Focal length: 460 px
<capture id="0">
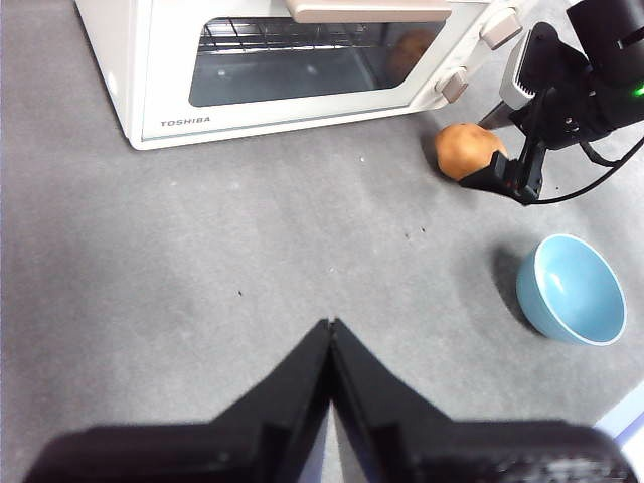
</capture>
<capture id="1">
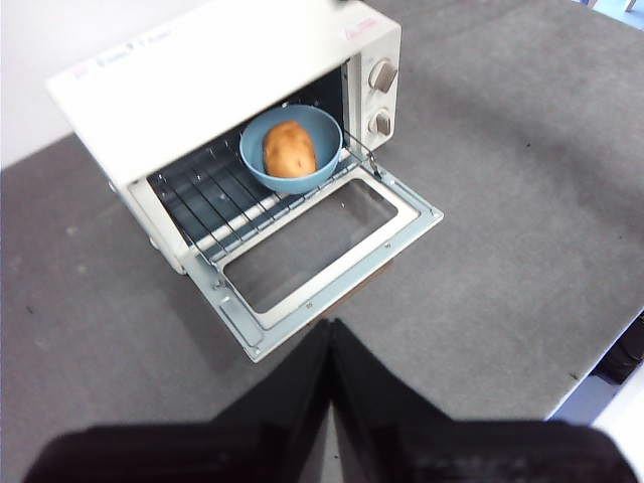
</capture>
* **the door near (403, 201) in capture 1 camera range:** 59.1 cm
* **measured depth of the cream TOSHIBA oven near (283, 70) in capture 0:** 46.8 cm
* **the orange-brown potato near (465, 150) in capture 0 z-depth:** 50.1 cm
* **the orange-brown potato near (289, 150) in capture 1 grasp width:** 6.3 cm
